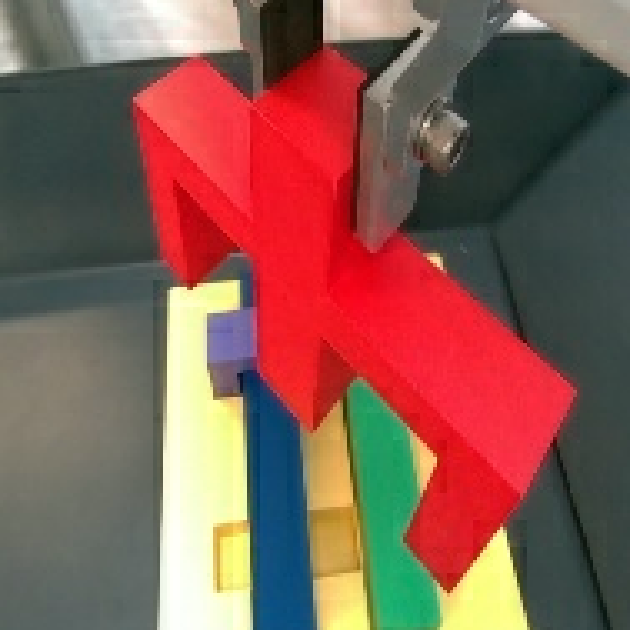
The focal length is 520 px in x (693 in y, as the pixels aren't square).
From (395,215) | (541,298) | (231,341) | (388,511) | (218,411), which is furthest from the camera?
(541,298)

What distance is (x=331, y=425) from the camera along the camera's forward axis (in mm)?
384

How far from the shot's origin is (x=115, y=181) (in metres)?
0.446

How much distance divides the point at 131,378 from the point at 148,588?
0.441 feet

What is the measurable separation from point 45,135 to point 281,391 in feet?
1.046

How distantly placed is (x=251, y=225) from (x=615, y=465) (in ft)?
1.148

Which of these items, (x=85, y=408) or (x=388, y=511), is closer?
(x=388, y=511)

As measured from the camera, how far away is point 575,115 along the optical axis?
462 millimetres

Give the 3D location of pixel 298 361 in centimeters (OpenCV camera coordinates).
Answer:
(-0.6, 1.2, 18.5)

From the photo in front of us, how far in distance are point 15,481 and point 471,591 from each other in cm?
35.2

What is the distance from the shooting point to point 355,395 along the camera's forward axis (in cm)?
36.6

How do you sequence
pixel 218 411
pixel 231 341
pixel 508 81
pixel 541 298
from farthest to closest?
pixel 541 298
pixel 508 81
pixel 218 411
pixel 231 341

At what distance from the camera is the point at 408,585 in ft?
1.033

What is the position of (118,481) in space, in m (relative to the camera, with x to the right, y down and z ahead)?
(-0.158, 0.100, 0.419)

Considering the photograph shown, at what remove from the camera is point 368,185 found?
126 mm

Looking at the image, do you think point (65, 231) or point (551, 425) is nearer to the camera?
point (551, 425)

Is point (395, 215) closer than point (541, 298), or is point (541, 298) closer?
point (395, 215)

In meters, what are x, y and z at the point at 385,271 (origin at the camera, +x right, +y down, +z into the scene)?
(0.021, -0.010, 0.156)

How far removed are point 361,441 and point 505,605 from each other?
11.7cm

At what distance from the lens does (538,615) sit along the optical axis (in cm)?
38.6

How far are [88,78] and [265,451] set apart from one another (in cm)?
25.3

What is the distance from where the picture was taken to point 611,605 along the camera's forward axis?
1.240ft

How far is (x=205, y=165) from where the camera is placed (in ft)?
0.576
